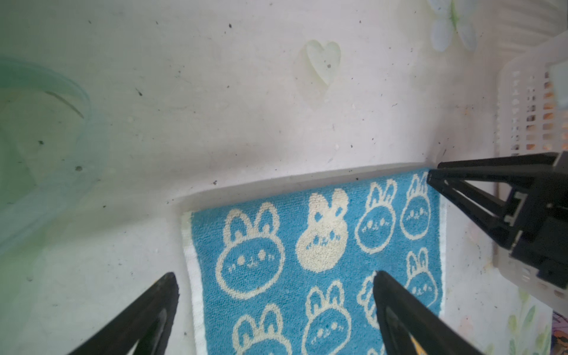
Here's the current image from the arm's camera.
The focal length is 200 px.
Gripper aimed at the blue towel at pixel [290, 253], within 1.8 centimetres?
no
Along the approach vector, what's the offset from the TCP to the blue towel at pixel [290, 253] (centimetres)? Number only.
5.2
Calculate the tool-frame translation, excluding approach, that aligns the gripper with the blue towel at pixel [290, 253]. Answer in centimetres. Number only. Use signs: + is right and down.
(1.2, 3.7)
